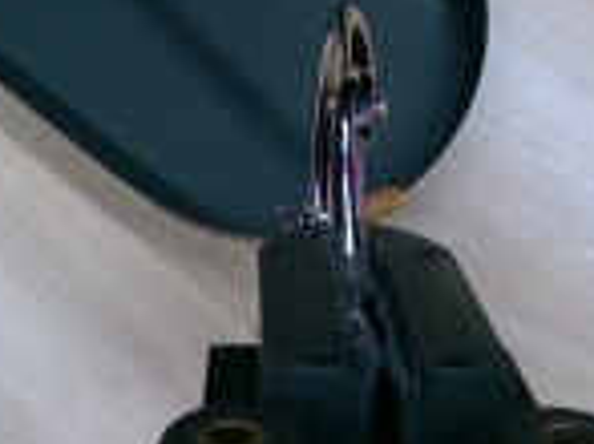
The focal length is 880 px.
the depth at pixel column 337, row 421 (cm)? 8.0 cm.
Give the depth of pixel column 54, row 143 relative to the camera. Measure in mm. 338 mm.
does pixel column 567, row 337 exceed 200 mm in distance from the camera Yes.
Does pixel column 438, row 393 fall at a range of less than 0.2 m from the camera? Yes.
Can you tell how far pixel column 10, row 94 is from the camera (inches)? 13.4 in.
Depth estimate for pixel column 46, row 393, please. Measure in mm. 329 mm.
